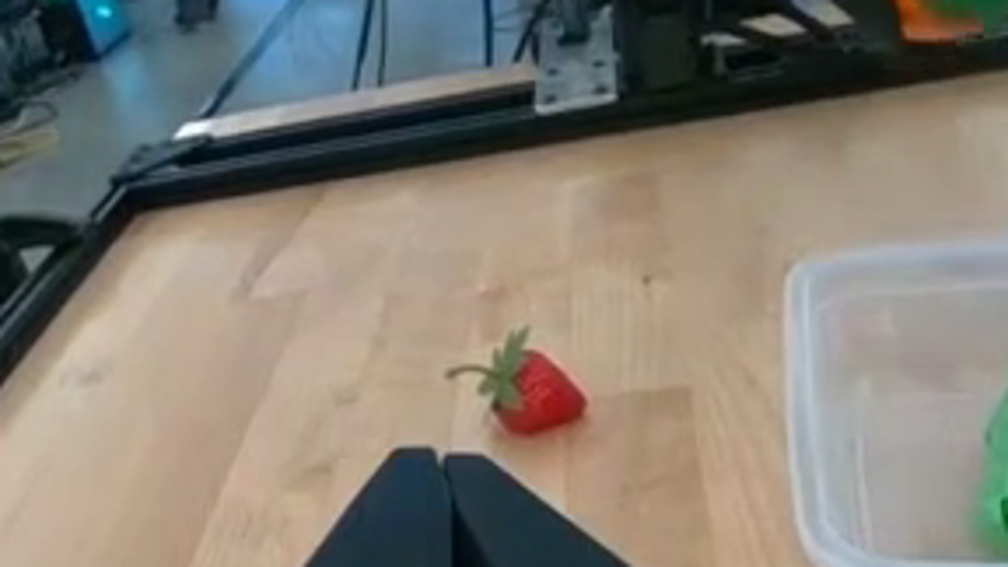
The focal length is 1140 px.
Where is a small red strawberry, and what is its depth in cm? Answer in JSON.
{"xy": [537, 404], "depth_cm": 43.8}
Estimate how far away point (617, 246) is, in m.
0.56
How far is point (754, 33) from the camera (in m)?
0.68
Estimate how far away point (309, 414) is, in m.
0.50
